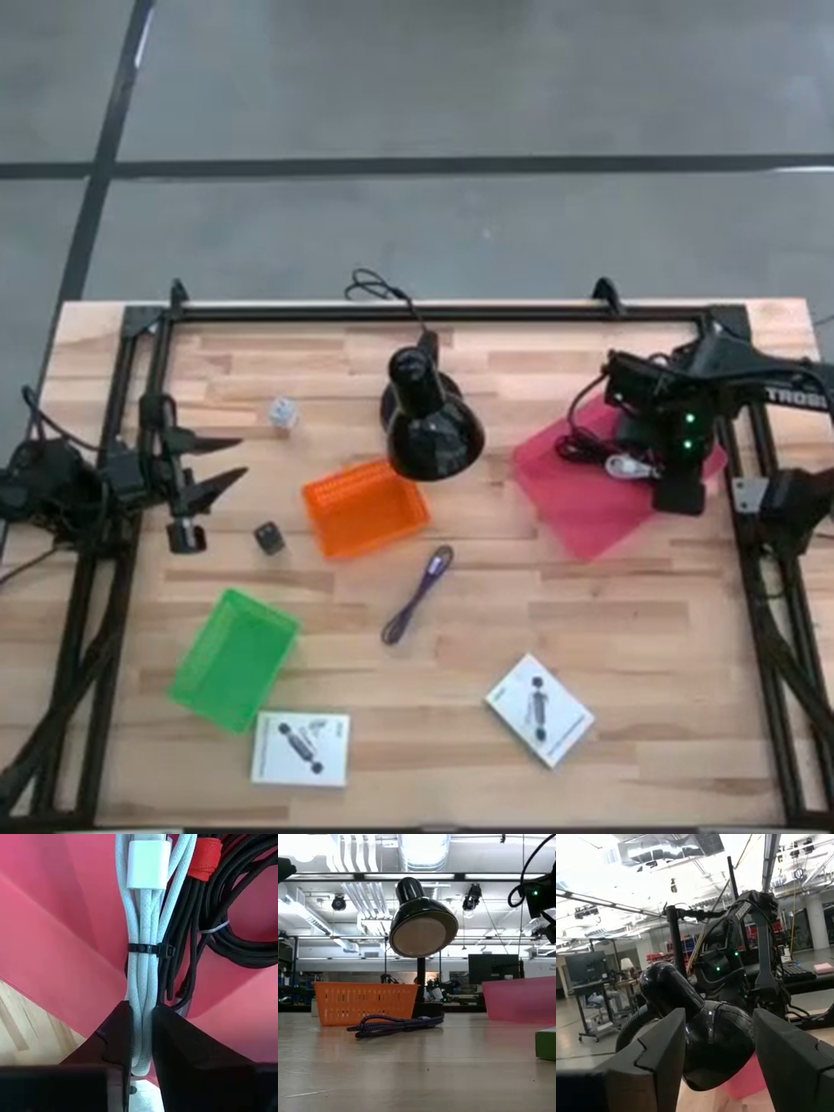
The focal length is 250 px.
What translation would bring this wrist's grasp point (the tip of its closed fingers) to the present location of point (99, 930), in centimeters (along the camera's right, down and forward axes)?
(-3.0, -4.6, 5.7)

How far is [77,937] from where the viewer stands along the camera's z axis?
6.63 inches

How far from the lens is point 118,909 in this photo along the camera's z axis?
160 mm

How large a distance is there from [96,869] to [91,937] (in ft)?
0.14

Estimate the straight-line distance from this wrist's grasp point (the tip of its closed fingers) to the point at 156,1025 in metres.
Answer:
0.02

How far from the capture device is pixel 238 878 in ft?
0.47

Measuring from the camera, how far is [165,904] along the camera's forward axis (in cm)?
10.7

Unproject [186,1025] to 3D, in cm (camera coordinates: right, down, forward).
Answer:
(1.5, 1.7, 8.1)

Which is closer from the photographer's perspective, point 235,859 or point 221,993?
point 235,859

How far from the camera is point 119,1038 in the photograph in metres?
0.07

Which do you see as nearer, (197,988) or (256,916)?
(256,916)

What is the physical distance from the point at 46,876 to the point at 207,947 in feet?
0.37

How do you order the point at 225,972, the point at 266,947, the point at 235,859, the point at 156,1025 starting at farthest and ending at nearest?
the point at 225,972 → the point at 266,947 → the point at 235,859 → the point at 156,1025

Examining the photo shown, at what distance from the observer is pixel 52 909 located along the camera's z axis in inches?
6.25

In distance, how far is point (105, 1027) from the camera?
78 millimetres

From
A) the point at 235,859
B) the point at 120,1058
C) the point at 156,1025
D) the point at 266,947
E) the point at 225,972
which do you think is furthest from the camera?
the point at 225,972

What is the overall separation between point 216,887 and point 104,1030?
101 millimetres

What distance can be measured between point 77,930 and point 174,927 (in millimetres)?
66

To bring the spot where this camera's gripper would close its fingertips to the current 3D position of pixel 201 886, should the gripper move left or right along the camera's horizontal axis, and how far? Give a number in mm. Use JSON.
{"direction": "right", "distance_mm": 30}

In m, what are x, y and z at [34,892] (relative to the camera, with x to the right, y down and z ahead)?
(-0.066, -0.051, 0.153)

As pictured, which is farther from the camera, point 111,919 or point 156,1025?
point 111,919

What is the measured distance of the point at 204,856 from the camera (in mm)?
123

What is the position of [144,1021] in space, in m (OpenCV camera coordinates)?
(0.002, 0.020, 0.103)

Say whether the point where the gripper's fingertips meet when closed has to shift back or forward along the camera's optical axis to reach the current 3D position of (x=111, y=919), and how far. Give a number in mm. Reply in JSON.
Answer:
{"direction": "forward", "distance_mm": 53}

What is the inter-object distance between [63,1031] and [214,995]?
126mm

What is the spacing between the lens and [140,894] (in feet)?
0.32
